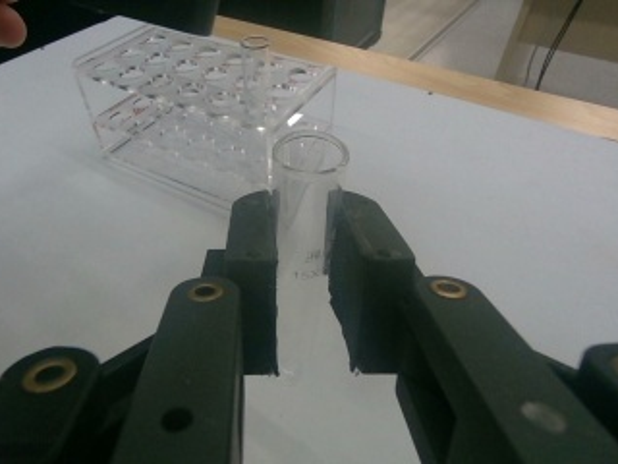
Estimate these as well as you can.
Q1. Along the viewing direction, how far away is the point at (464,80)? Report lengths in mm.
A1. It's about 457 millimetres away.

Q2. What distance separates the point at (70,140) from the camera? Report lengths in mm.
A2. Looks like 323 millimetres.

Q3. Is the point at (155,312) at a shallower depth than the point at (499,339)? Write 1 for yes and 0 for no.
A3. 0

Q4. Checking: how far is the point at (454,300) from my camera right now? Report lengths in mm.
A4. Somewhere near 74 millimetres.

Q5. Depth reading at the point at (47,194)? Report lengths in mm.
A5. It's about 277 millimetres away.

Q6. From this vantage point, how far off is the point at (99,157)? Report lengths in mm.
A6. The depth is 309 millimetres.

